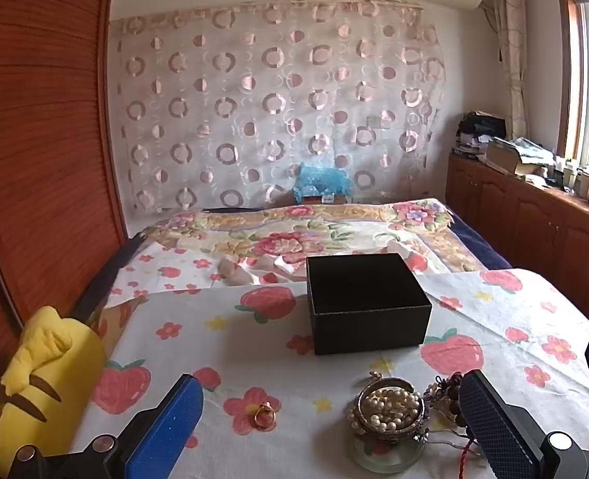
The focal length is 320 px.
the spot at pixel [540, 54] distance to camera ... 141 centimeters
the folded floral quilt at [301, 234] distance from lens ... 135 centimeters
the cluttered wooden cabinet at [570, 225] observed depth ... 108 centimeters
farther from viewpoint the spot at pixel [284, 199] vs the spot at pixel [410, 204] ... the spot at pixel [284, 199]
